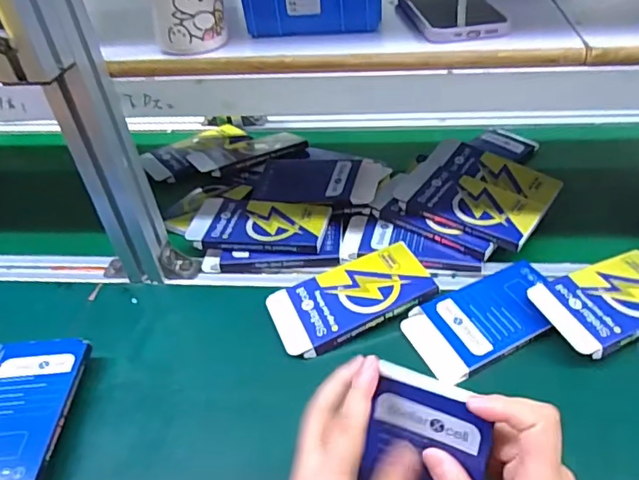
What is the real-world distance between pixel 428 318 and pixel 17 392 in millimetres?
361

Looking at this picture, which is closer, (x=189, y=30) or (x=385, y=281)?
(x=189, y=30)

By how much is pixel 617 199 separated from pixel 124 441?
0.719 meters

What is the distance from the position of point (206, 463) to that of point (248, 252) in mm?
229

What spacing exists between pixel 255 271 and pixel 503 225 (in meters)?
0.274

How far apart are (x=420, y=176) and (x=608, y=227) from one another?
0.361 m

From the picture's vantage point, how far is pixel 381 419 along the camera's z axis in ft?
1.093

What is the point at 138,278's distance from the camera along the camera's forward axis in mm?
586

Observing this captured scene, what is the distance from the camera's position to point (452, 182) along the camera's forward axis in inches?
23.79

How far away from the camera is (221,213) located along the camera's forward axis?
2.046ft

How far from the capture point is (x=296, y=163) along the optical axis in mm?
664

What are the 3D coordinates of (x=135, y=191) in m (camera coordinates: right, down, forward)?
(-0.179, -0.048, 0.526)

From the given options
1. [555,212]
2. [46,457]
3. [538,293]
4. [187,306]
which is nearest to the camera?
[46,457]

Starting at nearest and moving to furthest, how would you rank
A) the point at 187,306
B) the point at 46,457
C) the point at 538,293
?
the point at 46,457 < the point at 538,293 < the point at 187,306

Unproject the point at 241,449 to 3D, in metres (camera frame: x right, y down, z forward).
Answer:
(-0.062, 0.169, 0.437)

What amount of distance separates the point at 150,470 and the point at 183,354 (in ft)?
0.355

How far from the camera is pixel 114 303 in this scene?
57.1cm

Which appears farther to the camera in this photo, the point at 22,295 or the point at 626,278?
the point at 22,295

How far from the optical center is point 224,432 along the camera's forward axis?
448 mm

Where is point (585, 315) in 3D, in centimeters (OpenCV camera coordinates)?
(24.0, 6.8, 46.3)

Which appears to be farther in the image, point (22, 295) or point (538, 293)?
point (22, 295)

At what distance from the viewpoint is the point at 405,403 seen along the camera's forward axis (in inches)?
12.83

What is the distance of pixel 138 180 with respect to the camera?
0.524 m
